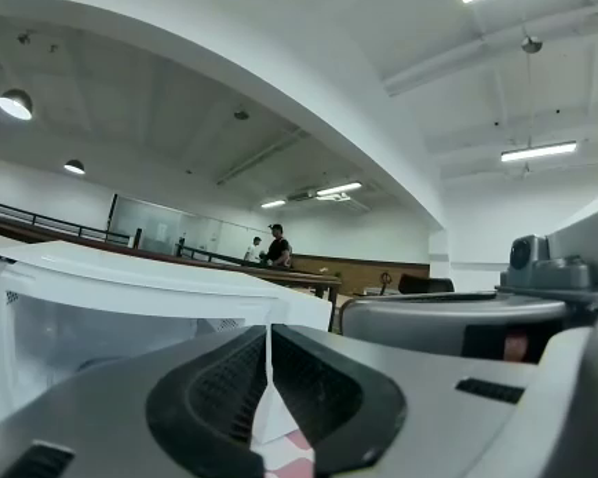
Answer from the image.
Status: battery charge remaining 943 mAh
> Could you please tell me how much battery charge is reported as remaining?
943 mAh
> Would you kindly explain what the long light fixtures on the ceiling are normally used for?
They are normally used to light up a room.
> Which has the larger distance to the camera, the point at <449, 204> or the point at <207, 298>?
The point at <449, 204>.
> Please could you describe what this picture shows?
A gripper with black fingers is in the foreground beside an open white appliance-like box, with two people further back in a white-walled room with ceiling lights.
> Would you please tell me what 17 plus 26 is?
17 plus 26 is 43.
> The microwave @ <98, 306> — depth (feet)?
0.5 ft.
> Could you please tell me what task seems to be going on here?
Possibly gripping something pink and white
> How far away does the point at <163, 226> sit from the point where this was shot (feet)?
16.0 ft.
